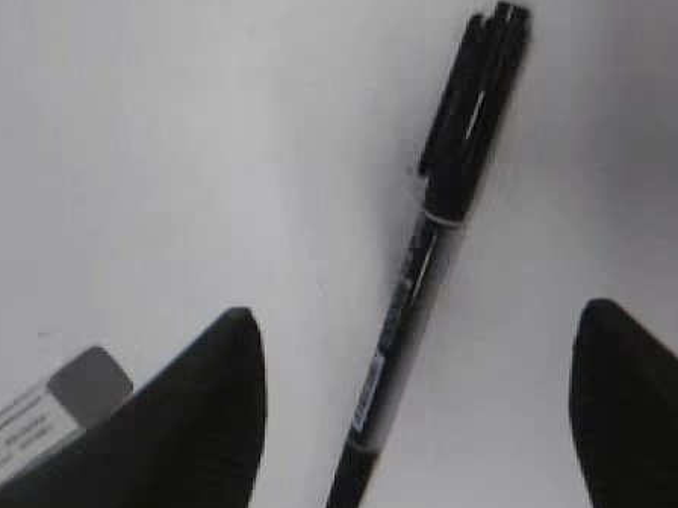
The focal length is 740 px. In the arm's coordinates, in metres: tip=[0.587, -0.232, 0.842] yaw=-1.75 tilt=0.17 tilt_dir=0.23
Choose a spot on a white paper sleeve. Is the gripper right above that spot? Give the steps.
White paper sleeve: at (34, 421)
Spot straight below the gripper: (432, 257)
Offset right in the image: about -0.095 m
Offset up in the image: about -0.042 m
Image right, in the arm's axes = (cos(yaw), sin(yaw)) = (cos(-1.75), sin(-1.75)) = (-0.178, -0.984)
Image up, in the arm's axes = (-sin(yaw), cos(yaw)) = (0.984, -0.178)
Move = offset right * image right + offset up * image up = -0.095 * (-0.178, -0.984) + (-0.042) * (0.984, -0.178) = (-0.024, 0.101) m
Target = tip + move = (0.587, -0.232) + (-0.024, 0.101) = (0.563, -0.131) m
Length of the move = sqrt((-0.024)^2 + 0.101^2) = 0.104 m
Lined up (within 0.02 m)? 0.104 >= 0.02, so no
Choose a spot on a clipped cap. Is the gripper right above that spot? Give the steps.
Clipped cap: at (468, 145)
Spot straight below the gripper: (432, 257)
Offset right in the image: about 0.008 m
Offset up in the image: about 0.026 m
Image right, in the arm's axes = (cos(yaw), sin(yaw)) = (cos(-1.75), sin(-1.75)) = (-0.178, -0.984)
Image up, in the arm's axes = (-sin(yaw), cos(yaw)) = (0.984, -0.178)
Move = offset right * image right + offset up * image up = 0.008 * (-0.178, -0.984) + 0.026 * (0.984, -0.178) = (0.024, -0.013) m
Target = tip + move = (0.587, -0.232) + (0.024, -0.013) = (0.611, -0.245) m
Length of the move = sqrt(0.024^2 + (-0.013)^2) = 0.027 m
Lined up (within 0.02 m)? 0.027 >= 0.02, so no
